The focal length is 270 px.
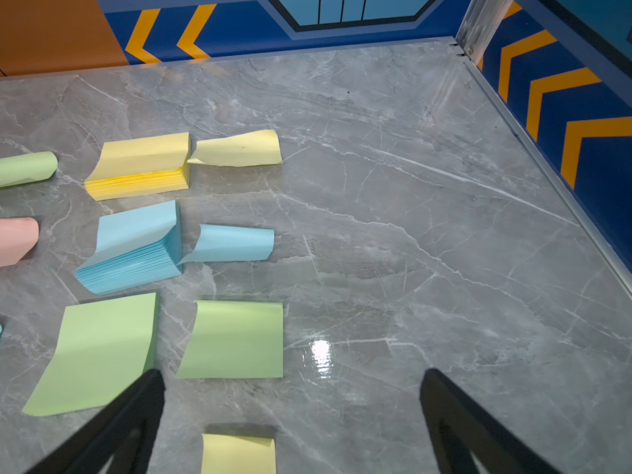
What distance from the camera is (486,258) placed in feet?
0.89

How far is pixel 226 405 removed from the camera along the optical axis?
201mm

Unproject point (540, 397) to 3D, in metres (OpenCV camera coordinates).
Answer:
(0.169, 0.114, 0.221)

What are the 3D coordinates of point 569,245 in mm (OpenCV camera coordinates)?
(247, 8, 285)

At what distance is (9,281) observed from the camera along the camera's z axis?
0.750ft

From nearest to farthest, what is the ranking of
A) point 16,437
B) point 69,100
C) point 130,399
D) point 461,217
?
1. point 130,399
2. point 16,437
3. point 461,217
4. point 69,100

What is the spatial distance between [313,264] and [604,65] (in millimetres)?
394

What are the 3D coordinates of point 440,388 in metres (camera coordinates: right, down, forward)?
(0.039, 0.044, 0.088)

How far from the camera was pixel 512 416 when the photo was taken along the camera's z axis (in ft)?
0.70

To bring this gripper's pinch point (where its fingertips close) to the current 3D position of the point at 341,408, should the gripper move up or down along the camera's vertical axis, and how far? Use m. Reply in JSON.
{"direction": "down", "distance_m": 0.073}

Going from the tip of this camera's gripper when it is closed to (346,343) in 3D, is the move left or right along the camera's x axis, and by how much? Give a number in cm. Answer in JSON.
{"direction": "right", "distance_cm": 3.2}

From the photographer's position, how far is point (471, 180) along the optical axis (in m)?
0.32

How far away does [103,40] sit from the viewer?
0.38m

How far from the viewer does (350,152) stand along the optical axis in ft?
1.07

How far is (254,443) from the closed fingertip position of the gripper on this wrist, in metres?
0.14

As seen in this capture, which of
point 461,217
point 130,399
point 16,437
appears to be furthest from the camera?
point 461,217

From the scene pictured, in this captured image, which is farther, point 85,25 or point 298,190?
point 85,25

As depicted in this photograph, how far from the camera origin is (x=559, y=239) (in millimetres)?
287

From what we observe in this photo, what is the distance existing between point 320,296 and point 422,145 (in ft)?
0.72

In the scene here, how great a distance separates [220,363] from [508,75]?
556 millimetres

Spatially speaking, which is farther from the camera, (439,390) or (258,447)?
(258,447)

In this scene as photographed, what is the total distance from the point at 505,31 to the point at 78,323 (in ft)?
2.17

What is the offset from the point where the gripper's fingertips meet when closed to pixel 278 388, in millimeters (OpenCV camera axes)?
(-22, 62, 114)

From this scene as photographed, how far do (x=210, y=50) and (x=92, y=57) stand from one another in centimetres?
19.1

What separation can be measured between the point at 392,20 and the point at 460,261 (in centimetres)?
40.4

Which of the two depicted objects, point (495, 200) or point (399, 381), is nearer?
point (399, 381)

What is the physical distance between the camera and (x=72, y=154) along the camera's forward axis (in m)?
0.30
